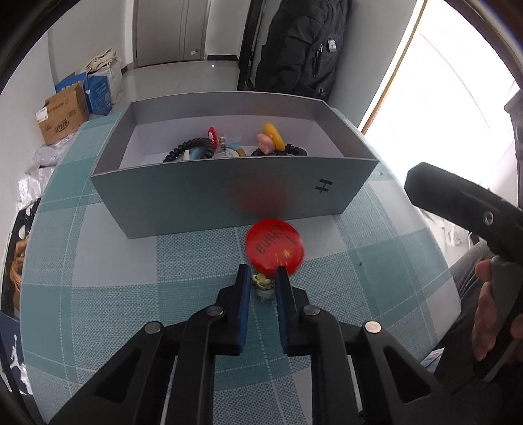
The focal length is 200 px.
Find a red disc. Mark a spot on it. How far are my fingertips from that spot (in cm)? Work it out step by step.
Where the fingertips would meet: at (260, 275), depth ≈ 13.1 cm
Red disc: at (275, 244), depth ≈ 12.9 cm
Ahead = object depth - fingertip depth = 12.9 - 13.1 = -0.2 cm
Right of the fingertips ≈ 0.9 cm
Down from the fingertips ≈ -2.1 cm
Total distance = sqrt(ahead^2 + right^2 + down^2) = sqrt((-0.2)^2 + 0.9^2 + (-2.1)^2) = 2.3 cm
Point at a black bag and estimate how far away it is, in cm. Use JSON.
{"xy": [300, 52], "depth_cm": 33.0}
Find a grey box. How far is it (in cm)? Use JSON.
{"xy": [151, 196], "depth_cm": 9.7}
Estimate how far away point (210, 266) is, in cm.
12.6
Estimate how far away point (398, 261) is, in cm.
15.3
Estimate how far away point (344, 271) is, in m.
0.14
